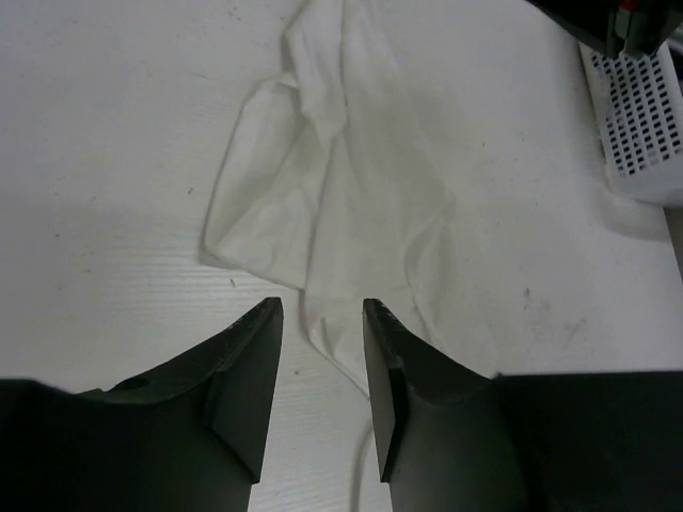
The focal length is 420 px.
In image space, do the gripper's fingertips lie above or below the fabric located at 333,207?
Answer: below
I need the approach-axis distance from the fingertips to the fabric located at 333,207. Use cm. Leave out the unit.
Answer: 15.4
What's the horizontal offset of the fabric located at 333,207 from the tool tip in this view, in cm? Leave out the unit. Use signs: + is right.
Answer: 0.5
